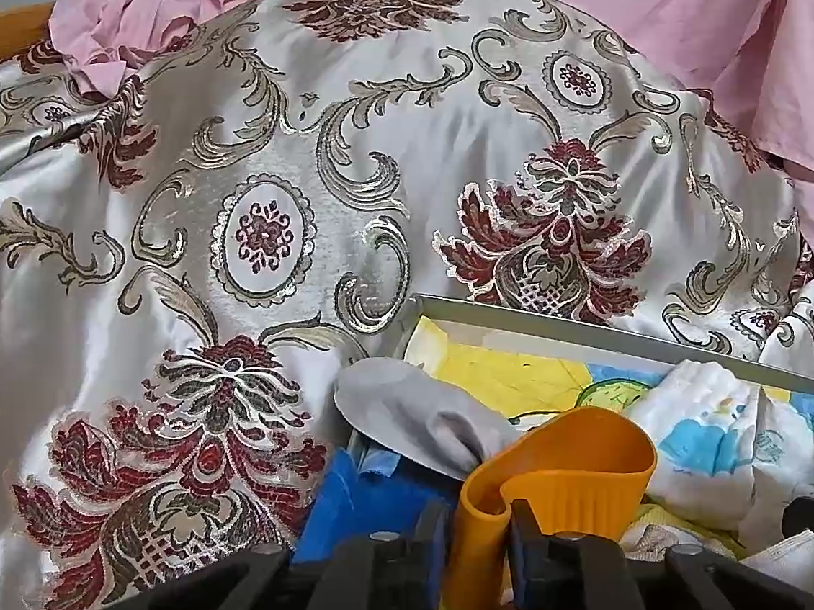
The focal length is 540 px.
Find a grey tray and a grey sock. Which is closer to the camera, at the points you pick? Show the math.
Grey tray: at (543, 326), depth ≈ 34.2 cm
Grey sock: at (413, 415), depth ≈ 22.2 cm
Depths: 22.2 < 34.2
Answer: grey sock
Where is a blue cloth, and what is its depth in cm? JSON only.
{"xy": [363, 501], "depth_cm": 21.0}
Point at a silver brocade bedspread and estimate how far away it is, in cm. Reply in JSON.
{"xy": [219, 235], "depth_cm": 28.8}
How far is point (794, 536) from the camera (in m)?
0.146
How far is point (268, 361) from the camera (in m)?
0.256
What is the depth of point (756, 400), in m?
0.293
